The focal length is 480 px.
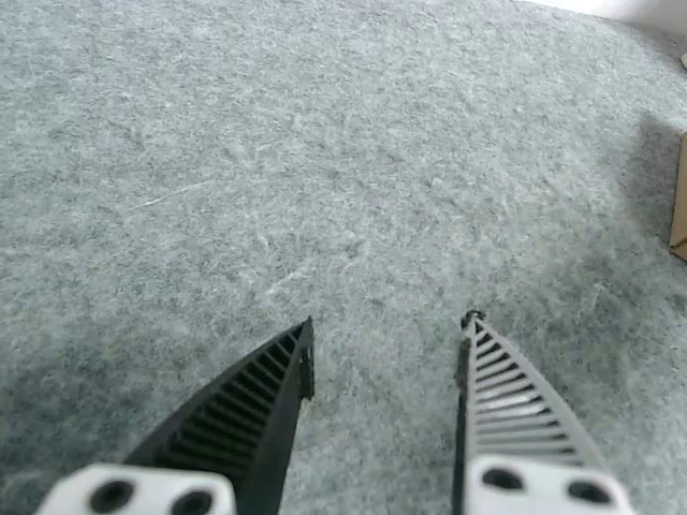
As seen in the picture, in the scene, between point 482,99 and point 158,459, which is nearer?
point 158,459

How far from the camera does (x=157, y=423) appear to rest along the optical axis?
6.46 inches

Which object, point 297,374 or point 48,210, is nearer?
point 297,374

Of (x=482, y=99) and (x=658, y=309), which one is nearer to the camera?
(x=658, y=309)

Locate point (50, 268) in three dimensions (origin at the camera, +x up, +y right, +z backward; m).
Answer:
(-0.004, -0.109, -0.183)

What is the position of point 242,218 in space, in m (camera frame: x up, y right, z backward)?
(0.018, -0.046, -0.220)

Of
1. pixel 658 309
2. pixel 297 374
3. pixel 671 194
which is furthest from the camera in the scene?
pixel 671 194

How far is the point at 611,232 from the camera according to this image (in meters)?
0.292

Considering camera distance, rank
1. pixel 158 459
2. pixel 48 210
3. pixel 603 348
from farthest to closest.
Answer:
pixel 603 348
pixel 48 210
pixel 158 459

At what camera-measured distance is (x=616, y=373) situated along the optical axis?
9.16 inches

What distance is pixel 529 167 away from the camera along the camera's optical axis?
305 mm

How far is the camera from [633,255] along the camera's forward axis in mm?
285

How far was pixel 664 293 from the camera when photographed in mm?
275

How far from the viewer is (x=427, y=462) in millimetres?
183

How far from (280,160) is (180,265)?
0.080 metres

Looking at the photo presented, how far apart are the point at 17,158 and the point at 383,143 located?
17.9 centimetres

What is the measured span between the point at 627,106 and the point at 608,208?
13.6 cm

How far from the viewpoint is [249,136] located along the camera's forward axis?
25.1cm

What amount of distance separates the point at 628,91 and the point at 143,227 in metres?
0.398

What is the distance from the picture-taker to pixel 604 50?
0.434 meters

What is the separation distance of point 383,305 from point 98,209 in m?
0.128

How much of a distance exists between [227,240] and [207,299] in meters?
0.030

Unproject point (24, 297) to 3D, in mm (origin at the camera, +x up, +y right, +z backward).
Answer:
(-14, -114, -174)
